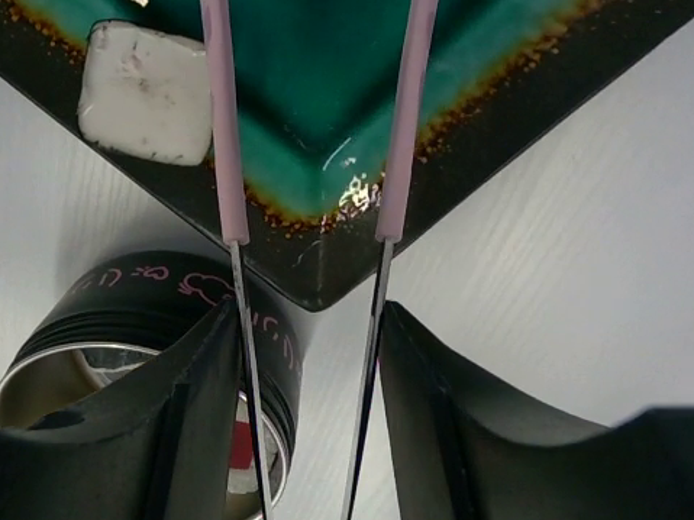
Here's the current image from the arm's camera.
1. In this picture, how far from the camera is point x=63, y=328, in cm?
Depth: 20.1 centimetres.
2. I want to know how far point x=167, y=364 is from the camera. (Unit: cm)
Somewhere near 9.6 centimetres.
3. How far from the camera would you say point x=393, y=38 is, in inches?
About 7.2 inches.
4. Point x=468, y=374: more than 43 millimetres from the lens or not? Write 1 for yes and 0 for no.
1
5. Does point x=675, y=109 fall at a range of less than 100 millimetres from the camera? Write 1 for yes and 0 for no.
0
